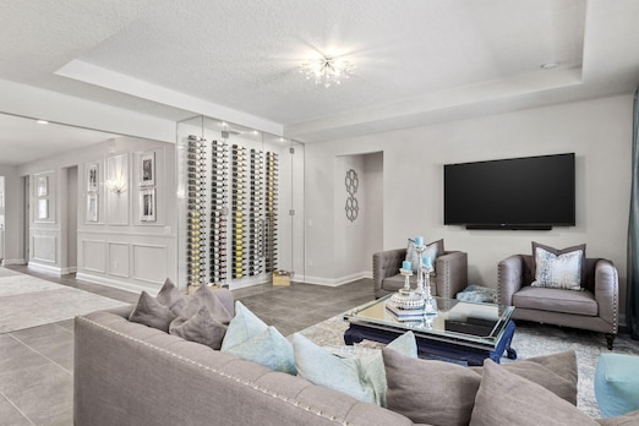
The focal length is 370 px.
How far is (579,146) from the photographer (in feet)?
15.0

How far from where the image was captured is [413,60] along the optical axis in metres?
3.89

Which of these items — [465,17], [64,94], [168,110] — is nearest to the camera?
[465,17]

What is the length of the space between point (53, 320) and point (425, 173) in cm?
526

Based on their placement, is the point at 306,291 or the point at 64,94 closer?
the point at 64,94

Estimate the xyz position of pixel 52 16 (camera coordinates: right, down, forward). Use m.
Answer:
(-1.87, -1.37, 2.58)

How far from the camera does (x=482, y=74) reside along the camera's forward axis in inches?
169

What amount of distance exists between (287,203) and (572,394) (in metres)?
5.87

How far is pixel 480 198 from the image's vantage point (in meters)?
5.11

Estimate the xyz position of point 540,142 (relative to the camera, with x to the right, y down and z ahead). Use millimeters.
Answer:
(2742, -870, 4802)

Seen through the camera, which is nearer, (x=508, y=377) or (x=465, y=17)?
(x=508, y=377)

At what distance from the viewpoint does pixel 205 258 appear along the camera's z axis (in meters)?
5.17

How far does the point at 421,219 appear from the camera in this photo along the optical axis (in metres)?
5.66

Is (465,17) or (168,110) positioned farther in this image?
(168,110)

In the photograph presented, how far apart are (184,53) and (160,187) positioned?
2771mm

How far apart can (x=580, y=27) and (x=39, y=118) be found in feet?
17.1

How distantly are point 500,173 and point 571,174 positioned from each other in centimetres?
76

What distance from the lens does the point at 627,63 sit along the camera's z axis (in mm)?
3507

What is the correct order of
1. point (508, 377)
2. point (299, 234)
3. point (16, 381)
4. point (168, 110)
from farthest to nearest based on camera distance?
point (299, 234)
point (168, 110)
point (16, 381)
point (508, 377)

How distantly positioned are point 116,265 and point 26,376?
13.2 feet

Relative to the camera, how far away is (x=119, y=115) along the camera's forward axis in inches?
183

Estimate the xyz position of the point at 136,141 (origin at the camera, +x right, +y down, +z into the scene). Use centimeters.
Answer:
(-306, -119, 615)

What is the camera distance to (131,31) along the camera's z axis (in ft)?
10.4
